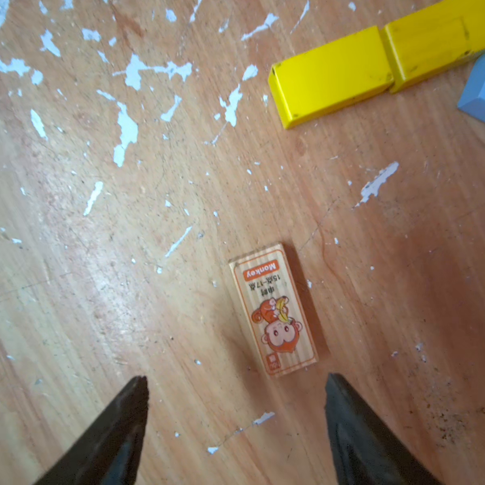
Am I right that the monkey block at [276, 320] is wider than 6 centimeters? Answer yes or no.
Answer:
no
